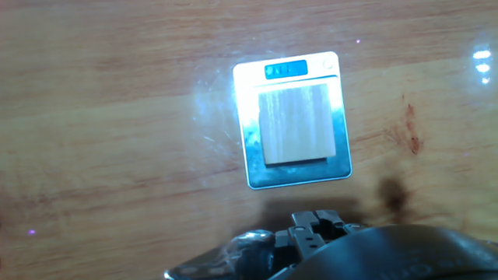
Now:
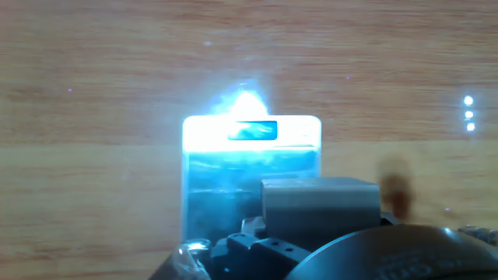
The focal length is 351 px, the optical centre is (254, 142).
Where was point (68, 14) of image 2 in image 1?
out of view
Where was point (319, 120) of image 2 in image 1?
[337, 56]
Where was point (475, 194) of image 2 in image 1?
[469, 99]
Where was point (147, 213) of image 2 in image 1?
[212, 144]
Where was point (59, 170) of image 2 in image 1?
[142, 120]
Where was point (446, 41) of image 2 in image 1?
out of view
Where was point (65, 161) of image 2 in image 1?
[145, 112]
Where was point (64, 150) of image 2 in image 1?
[144, 104]
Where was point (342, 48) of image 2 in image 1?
out of view
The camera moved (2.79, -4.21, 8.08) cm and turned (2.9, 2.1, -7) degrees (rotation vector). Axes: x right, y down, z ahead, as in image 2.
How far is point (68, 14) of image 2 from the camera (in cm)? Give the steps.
Same point in image 1: out of view, so can't triangulate
Estimated depth ≈ 28.7 cm
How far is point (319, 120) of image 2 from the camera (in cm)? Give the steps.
Same point in image 1: (337, 56)
Lens distortion: small
Without the rotation = (337, 56) rotated by (-2.9, -2.1, 7) degrees = (331, 85)
Disparity in y = 85 - 120 = -35 px
Pixels from centre = 85 - 142 = -57 px
Depth = (focal length · move down - pixels from centre · move ahead) / disparity = (351 · (-4.21) - (-57) · 8.08) / (-35) = (-1477.71 - (-460.56)) / (-35) = -1017.15 / (-35) = 29.1 cm
